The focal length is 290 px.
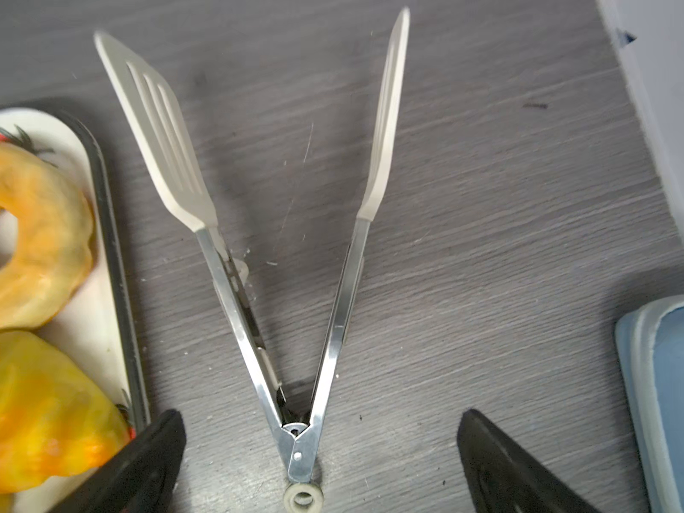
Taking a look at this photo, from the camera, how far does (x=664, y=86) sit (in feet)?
0.77

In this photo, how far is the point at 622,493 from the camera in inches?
7.71

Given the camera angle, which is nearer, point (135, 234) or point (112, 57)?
point (112, 57)

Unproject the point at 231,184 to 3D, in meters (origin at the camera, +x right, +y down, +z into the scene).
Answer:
(-0.075, -0.045, 0.189)

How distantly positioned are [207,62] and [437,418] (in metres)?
0.27

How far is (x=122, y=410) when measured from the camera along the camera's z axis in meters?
0.17

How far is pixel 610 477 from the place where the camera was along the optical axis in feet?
0.64

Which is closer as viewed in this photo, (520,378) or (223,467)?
(223,467)

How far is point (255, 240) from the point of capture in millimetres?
187

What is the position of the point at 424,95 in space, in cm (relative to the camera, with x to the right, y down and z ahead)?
(5.7, -10.7, 20.9)

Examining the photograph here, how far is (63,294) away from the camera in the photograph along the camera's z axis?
15.3 cm

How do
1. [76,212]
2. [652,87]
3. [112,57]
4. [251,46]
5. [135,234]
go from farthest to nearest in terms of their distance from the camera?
[652,87] → [251,46] → [135,234] → [76,212] → [112,57]

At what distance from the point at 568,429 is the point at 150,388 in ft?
0.89

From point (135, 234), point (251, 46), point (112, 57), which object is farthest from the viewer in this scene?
point (251, 46)

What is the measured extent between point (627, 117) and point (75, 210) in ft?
1.21

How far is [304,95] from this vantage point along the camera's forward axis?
20.0 cm

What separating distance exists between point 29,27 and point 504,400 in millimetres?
399

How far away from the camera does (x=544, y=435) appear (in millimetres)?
195

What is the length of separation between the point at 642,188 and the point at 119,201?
14.17 inches

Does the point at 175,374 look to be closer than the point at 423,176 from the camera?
Yes

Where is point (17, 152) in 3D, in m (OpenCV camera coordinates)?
(-0.187, -0.056, 0.153)

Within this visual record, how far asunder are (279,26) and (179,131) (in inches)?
4.33

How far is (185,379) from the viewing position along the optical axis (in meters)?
0.17
